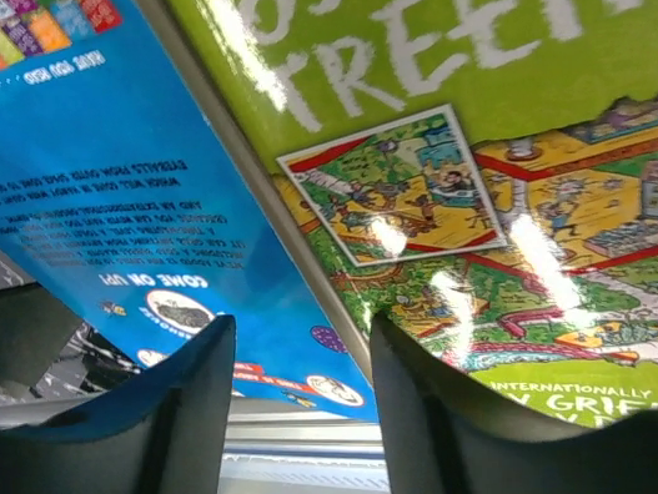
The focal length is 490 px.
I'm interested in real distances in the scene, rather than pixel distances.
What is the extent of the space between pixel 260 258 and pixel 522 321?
6.9 centimetres

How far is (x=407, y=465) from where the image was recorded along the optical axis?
9.6 cm

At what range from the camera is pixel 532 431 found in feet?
0.209

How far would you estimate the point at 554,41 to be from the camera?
7.3cm

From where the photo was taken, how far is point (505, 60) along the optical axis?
0.251ft

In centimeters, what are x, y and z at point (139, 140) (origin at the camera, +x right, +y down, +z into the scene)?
(-4.2, -2.4, 10.7)

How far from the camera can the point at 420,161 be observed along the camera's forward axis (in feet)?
0.313

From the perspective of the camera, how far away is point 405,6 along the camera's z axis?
0.242ft

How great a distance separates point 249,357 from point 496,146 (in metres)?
0.129

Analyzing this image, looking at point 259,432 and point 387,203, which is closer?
point 387,203

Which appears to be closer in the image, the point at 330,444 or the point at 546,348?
the point at 546,348

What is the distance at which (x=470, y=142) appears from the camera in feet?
0.293

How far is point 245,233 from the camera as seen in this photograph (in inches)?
4.84

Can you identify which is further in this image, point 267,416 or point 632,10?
point 267,416

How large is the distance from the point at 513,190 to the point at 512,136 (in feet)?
0.041

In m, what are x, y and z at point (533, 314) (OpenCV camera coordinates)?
(0.051, 0.017, 0.123)

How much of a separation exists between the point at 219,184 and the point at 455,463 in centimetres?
7.6

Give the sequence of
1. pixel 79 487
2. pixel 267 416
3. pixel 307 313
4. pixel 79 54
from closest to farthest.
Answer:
1. pixel 79 487
2. pixel 79 54
3. pixel 307 313
4. pixel 267 416

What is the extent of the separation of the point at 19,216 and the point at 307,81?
0.380 ft

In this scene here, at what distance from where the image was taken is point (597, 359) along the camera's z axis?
5.14 inches

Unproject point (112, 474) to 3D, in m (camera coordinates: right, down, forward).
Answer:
(-0.025, 0.026, 0.054)

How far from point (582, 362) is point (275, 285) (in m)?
0.086

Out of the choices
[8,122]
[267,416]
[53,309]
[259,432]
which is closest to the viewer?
[8,122]
